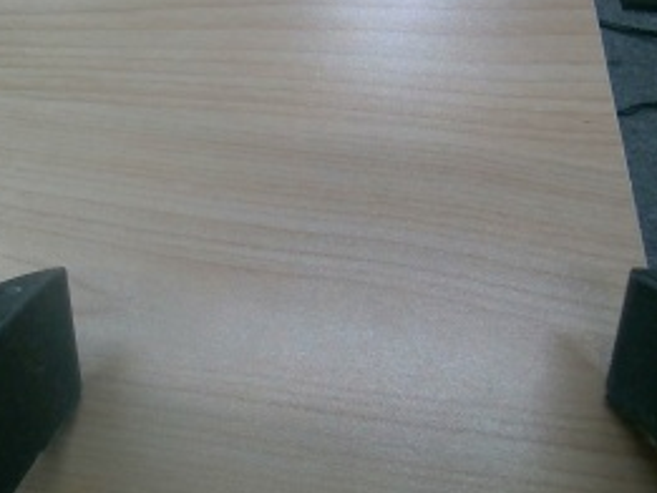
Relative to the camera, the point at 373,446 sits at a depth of 9.3 cm.
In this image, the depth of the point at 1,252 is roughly 10.6 cm.
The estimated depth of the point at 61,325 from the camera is 7.7 cm.
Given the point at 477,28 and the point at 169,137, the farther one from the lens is the point at 477,28.
